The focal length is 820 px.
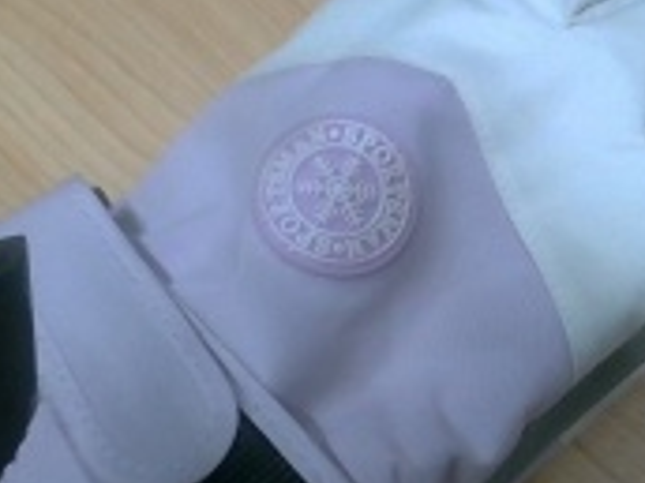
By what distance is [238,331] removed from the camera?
0.451 feet

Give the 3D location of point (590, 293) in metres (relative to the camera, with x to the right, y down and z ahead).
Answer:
(0.046, 0.009, 0.144)

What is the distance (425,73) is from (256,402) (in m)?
0.071

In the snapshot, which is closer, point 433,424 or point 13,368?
point 13,368

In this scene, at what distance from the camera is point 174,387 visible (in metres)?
0.132

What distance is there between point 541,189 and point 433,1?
4.8 cm

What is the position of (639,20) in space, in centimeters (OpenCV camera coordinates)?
(6.4, -4.5, 17.0)

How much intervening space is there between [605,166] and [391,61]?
0.045 metres

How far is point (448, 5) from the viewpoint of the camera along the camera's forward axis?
0.559 feet

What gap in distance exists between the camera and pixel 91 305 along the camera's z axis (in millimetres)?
141

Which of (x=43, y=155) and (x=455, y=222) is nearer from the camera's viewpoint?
(x=455, y=222)

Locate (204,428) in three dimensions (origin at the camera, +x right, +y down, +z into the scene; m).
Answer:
(-0.019, 0.030, 0.128)

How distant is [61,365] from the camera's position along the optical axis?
0.446 feet

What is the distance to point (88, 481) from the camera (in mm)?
130

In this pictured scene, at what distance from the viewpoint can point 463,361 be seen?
13.9 cm

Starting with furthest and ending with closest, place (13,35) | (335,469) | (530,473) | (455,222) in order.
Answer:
1. (13,35)
2. (530,473)
3. (455,222)
4. (335,469)

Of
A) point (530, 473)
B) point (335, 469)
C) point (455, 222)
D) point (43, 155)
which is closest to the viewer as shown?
point (335, 469)

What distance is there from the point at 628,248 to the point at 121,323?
0.089 meters

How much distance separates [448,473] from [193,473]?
1.64 inches

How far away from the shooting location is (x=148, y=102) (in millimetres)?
260

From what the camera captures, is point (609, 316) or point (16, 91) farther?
point (16, 91)

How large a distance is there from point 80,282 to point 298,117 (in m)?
0.051

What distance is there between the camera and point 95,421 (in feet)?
0.426
